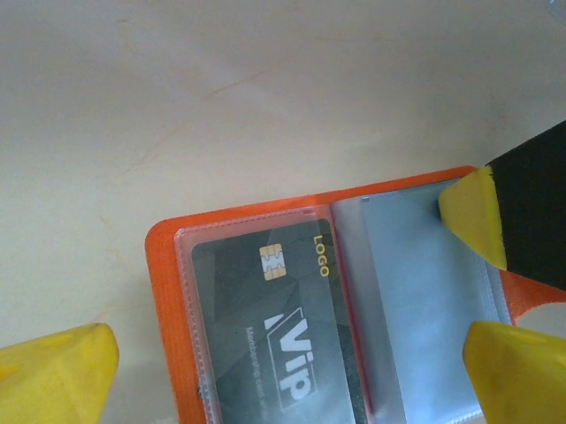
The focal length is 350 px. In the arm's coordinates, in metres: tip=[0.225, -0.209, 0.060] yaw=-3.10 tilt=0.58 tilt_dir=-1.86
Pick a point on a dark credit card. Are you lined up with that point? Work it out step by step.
Dark credit card: pixel (281, 348)
Spot straight below the gripper: (276, 324)
Gap right in the image ~ 0.002 m
Gap up in the image ~ -0.008 m
Image right, in the arm's axes = (cos(yaw), sin(yaw)) = (cos(-3.10), sin(-3.10)) = (-0.999, -0.042)
Image up, in the arm's axes = (-sin(yaw), cos(yaw)) = (0.042, -0.999)
Move = gap right * image right + gap up * image up = 0.002 * (-0.999, -0.042) + (-0.008) * (0.042, -0.999) = (-0.002, 0.008) m
Target = tip + move = (0.225, -0.209) + (-0.002, 0.008) = (0.223, -0.201) m
Distance to move = sqrt((-0.002)**2 + 0.008**2) = 0.008 m
Lined up (within 0.02 m)? 0.008 < 0.02, so yes
